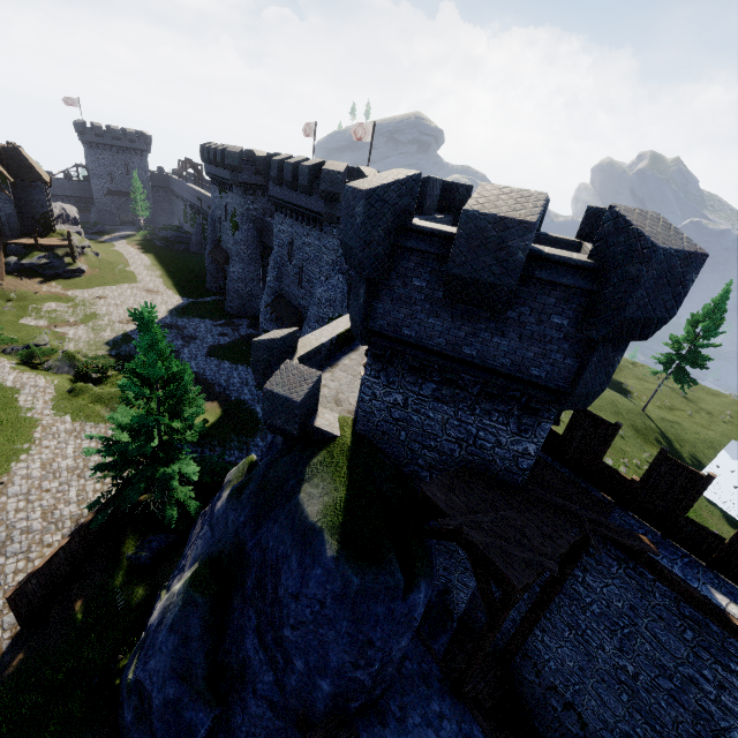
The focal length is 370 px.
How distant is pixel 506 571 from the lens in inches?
295

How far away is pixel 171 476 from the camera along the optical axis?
15.2 metres

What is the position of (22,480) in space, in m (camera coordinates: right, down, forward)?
(-16.23, 5.21, 17.28)

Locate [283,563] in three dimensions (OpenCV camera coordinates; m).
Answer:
(-2.35, 5.31, 10.08)

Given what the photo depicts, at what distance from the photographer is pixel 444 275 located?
801cm

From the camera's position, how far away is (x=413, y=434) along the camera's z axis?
10.5 metres

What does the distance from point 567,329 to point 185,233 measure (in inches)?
2898

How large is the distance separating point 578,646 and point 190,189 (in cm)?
7607

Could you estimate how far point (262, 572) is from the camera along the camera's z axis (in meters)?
10.6

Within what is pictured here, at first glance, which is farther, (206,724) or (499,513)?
(206,724)

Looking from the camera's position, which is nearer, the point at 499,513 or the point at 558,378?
the point at 558,378

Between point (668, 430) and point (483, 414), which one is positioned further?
point (668, 430)

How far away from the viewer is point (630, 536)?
8.78 meters

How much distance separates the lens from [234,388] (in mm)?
30438

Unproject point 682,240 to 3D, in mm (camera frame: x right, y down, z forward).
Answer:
(5435, -2232, 6406)

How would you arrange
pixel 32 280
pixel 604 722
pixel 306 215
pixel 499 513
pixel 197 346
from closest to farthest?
pixel 499 513, pixel 604 722, pixel 306 215, pixel 197 346, pixel 32 280

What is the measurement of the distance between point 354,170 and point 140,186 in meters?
55.6

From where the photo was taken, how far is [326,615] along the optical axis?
8.90m

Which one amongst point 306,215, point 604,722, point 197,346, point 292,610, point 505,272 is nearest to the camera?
point 505,272

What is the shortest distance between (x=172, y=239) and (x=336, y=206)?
180ft

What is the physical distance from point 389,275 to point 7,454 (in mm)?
21446

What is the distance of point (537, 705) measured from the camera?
1192 cm

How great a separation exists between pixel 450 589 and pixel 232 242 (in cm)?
4153
